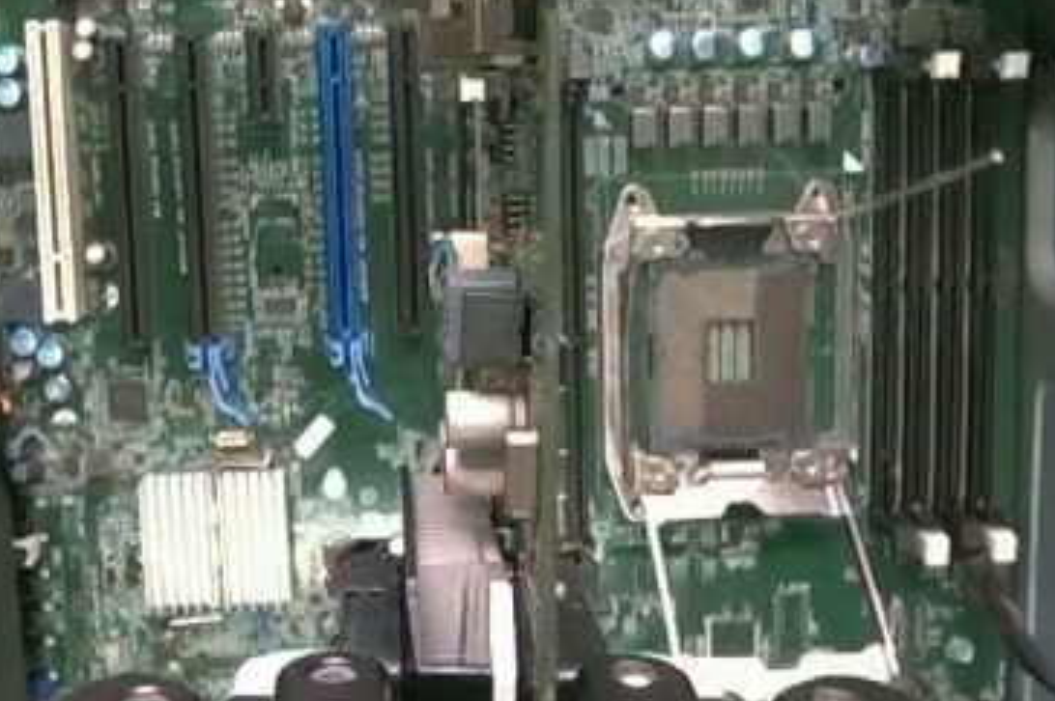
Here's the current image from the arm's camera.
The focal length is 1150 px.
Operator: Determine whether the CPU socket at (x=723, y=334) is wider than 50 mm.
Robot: yes
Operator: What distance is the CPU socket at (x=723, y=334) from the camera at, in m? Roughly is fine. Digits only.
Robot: 0.35
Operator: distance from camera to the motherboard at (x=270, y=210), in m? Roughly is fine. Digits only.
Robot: 0.34
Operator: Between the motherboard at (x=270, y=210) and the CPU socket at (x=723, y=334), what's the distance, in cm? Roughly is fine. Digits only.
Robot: 14
